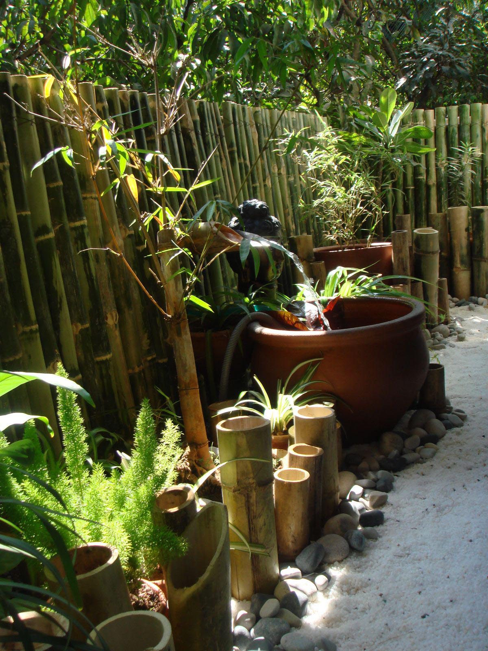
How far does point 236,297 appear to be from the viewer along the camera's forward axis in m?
2.51

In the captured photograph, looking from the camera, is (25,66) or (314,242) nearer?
(25,66)

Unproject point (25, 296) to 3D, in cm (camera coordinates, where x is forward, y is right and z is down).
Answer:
(157, -62, -8)

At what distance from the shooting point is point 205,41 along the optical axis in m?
2.46

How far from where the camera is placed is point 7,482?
1023 millimetres

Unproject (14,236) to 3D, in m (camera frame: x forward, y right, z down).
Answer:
(1.54, -0.64, -0.25)

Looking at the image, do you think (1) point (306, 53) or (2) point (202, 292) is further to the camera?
(2) point (202, 292)

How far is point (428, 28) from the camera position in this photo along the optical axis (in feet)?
23.8

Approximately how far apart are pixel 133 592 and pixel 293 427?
32.1 inches

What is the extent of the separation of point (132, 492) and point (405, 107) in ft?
12.4

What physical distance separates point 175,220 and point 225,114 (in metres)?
1.74

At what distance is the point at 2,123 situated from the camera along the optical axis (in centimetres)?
157

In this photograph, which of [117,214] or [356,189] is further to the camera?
[356,189]

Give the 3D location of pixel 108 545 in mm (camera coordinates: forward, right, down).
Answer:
(1021, -249, 403)

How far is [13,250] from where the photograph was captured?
1.54 metres

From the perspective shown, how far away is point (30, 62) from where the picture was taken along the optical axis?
3426 millimetres

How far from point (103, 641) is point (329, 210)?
3.29 metres

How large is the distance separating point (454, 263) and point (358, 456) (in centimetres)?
282

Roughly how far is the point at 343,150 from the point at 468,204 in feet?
4.86

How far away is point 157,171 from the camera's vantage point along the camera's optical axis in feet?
7.45

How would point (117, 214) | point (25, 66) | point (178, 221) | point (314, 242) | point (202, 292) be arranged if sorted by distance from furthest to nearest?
point (314, 242), point (25, 66), point (202, 292), point (117, 214), point (178, 221)

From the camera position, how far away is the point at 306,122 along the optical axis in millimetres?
4242

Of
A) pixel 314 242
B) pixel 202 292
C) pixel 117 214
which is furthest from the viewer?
pixel 314 242
